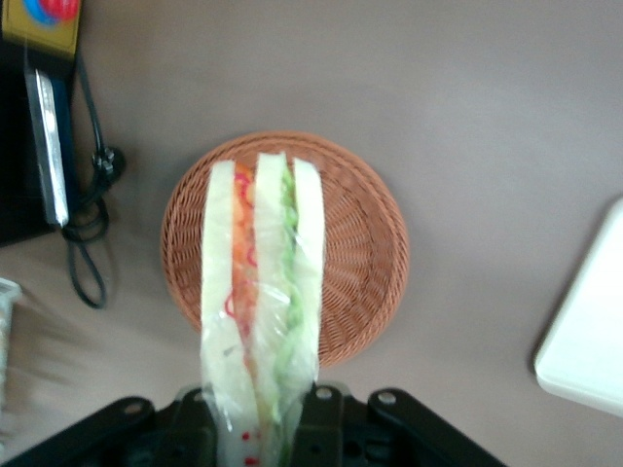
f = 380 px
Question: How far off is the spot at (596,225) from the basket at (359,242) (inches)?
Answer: about 11.3 inches

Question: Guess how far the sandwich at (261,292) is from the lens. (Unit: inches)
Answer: about 5.1 inches

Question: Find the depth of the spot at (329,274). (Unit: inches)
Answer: about 19.4 inches

